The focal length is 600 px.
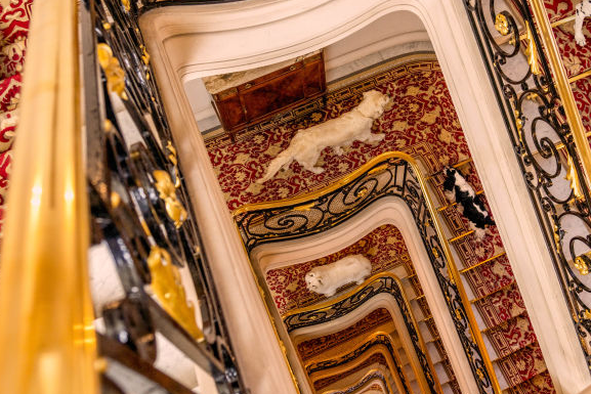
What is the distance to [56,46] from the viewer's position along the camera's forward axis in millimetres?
1220

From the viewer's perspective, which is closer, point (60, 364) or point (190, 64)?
point (60, 364)

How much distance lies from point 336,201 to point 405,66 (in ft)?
5.98

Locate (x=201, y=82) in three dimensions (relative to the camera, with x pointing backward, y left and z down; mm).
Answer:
(-6212, 937, -1165)

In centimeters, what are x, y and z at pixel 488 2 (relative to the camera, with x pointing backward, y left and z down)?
(-334, -111, -113)

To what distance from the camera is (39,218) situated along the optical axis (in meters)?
0.87

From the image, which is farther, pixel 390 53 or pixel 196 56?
pixel 390 53

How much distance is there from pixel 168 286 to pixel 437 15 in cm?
304

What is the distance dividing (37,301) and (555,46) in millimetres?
2809

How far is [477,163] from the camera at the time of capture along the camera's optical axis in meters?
3.79

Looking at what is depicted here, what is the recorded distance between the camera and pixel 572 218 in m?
3.15

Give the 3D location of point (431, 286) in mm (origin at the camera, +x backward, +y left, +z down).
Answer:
(-6983, -1627, 1061)

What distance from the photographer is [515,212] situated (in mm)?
3507

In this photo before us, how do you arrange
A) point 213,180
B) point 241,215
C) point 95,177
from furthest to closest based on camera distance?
1. point 241,215
2. point 213,180
3. point 95,177

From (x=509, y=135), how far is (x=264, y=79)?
3.37 m

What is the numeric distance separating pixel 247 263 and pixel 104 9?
3.40 ft

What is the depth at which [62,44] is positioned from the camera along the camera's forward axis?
123 cm

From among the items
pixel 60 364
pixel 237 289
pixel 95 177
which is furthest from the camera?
pixel 237 289

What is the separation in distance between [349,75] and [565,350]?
4408 millimetres

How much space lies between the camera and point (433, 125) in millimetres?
6906

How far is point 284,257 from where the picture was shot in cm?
752

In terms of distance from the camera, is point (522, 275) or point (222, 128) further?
point (222, 128)

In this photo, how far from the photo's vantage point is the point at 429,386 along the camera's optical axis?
9284 millimetres
